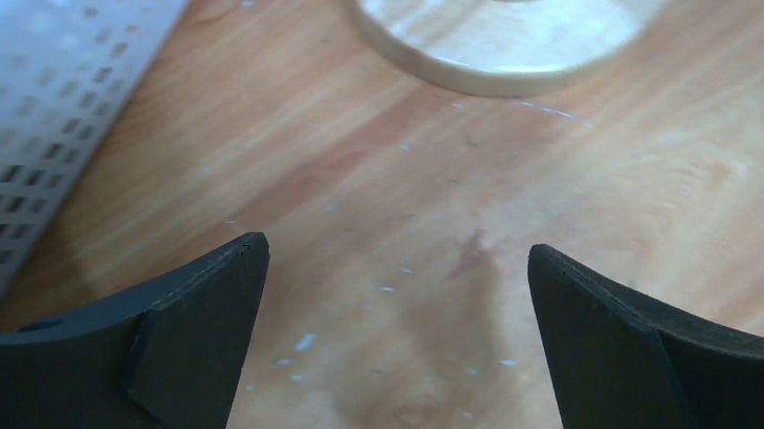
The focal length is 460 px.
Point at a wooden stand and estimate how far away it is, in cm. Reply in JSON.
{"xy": [498, 15], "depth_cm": 17.8}
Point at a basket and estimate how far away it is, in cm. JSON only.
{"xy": [18, 141], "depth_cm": 13.5}
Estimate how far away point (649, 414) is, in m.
0.076
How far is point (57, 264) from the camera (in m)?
0.184
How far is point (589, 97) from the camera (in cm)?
19.6
